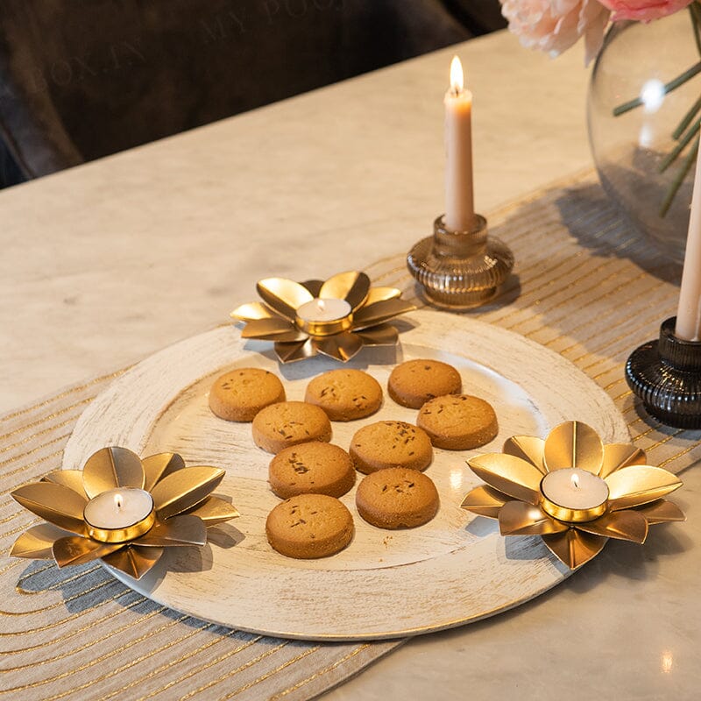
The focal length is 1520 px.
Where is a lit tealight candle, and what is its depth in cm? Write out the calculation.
Location: (119, 514)
Endpoints: (86, 522), (152, 506)
Size in pixels = √((152 − 86)² + (522 − 506)²) = 68 px
Physical size ≈ 3.8 cm
Depth = focal length × physical size / size in pixels = 1520 × 3.8 / 68 = 84.9 cm
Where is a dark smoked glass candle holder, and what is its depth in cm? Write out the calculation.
Location: (460, 265)
Endpoints: (407, 266), (513, 263)
Size in pixels = √((513 − 407)² + (266 − 263)²) = 106 px
Physical size ≈ 7.7 cm
Depth = focal length × physical size / size in pixels = 1520 × 7.7 / 106 = 110.4 cm
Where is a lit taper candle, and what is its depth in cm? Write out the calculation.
Location: (458, 152)
Endpoints: (456, 56), (460, 230)
Size in pixels = √((460 − 456)² + (230 − 56)²) = 174 px
Physical size ≈ 12.3 cm
Depth = focal length × physical size / size in pixels = 1520 × 12.3 / 174 = 107.4 cm
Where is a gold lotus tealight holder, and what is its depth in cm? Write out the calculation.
Location: (122, 510)
Endpoints: (15, 541), (227, 501)
Size in pixels = √((227 − 15)² + (541 − 501)²) = 216 px
Physical size ≈ 12.2 cm
Depth = focal length × physical size / size in pixels = 1520 × 12.2 / 216 = 85.9 cm
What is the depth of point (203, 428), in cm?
98.9
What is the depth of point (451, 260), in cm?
111.4
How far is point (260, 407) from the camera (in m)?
0.987
